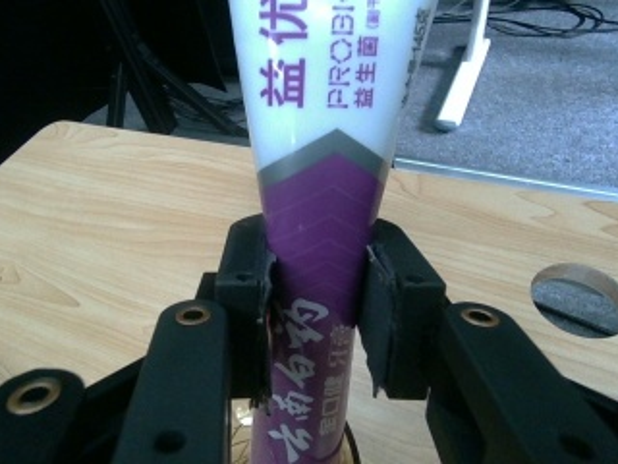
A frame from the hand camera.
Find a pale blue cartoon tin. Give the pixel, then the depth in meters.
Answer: I'd need a view that shows the pale blue cartoon tin, and this one doesn't.
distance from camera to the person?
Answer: I can't spot any person.
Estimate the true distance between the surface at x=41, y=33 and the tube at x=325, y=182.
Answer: 1.254 metres.
